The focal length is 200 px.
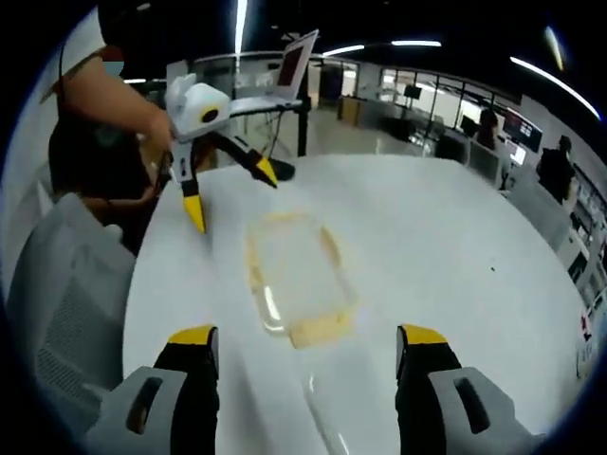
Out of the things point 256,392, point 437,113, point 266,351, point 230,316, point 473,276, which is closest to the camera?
point 256,392

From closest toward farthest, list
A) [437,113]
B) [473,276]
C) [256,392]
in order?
[256,392]
[473,276]
[437,113]

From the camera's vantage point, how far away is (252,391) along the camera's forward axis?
0.139m

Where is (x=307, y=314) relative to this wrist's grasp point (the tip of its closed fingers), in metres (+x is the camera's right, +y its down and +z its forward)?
(-0.010, 0.033, 0.078)

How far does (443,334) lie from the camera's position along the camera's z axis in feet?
0.591

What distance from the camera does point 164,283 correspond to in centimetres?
21.5

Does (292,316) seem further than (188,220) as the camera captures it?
No

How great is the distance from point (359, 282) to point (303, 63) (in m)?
0.583

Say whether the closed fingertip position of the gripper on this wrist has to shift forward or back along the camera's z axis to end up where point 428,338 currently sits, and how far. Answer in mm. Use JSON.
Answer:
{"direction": "back", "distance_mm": 52}

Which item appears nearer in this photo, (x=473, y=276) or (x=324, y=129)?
(x=473, y=276)

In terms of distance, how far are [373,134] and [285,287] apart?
454.2 cm

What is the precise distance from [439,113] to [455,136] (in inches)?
44.88

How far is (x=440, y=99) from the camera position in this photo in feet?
10.804

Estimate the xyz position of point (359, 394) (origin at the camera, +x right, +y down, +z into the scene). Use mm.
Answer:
(51, 153, 139)

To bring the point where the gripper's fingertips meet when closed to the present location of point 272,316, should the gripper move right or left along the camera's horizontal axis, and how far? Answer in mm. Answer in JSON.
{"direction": "left", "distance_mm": 48}

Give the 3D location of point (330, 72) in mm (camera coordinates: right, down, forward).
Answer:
(629, -4190, 3974)

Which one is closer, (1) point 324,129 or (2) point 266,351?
(2) point 266,351

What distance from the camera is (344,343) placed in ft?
0.597

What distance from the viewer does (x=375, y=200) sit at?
1.278ft

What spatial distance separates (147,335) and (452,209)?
0.620 metres

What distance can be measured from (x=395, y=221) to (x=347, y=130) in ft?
13.796

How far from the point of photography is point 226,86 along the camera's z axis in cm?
399.1

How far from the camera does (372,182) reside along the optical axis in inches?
17.67

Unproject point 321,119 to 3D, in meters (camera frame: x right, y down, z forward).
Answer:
(0.384, -2.788, 4.379)

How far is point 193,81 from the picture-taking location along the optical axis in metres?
0.167

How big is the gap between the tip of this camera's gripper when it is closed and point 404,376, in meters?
0.073

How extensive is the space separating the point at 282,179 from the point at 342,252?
0.231m
